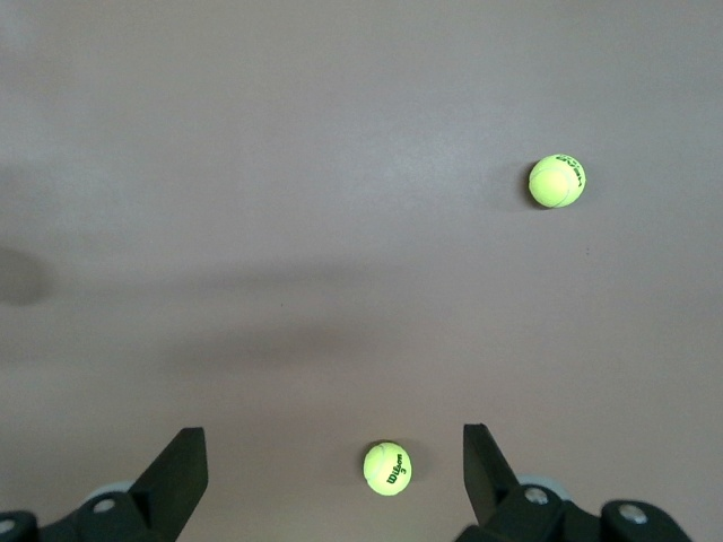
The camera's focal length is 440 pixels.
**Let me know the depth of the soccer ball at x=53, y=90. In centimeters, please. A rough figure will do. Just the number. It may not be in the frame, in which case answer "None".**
None

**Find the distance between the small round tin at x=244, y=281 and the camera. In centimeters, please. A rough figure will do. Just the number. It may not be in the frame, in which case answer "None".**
None

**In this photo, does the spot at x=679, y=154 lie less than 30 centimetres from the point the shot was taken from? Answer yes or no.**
no

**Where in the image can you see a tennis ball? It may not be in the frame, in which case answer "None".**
x=388, y=468

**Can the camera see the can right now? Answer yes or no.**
no

